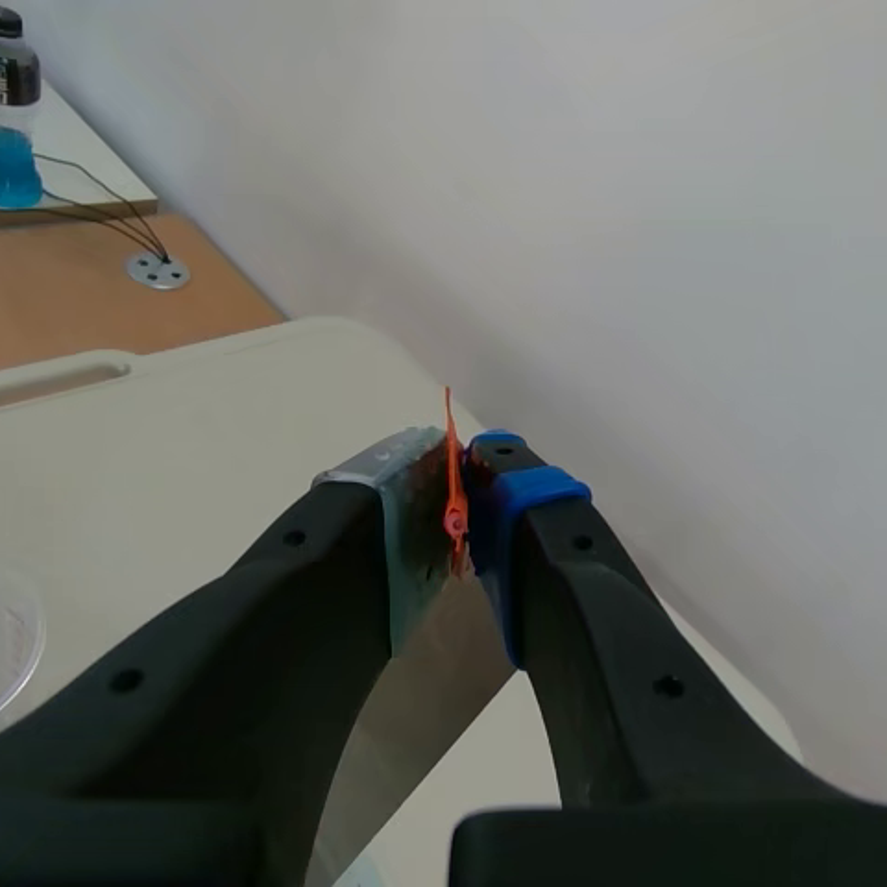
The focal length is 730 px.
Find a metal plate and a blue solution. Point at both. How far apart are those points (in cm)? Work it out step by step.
Metal plate: pixel (146, 268), depth ~ 91.3 cm
Blue solution: pixel (8, 180), depth ~ 86.1 cm
Offset in the image plane ~ 17.2 cm
Depth offset = 91.3 - 86.1 = 5.2 cm
Straight-line distance = sqrt(offset in the image plane**2 + depth offset**2) = sqrt(17.2**2 + 5.2**2) = 18.0 cm
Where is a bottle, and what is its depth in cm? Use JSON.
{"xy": [4, 65], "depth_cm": 77.0}
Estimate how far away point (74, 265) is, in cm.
86.6
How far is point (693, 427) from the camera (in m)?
0.662
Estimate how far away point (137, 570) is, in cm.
41.6
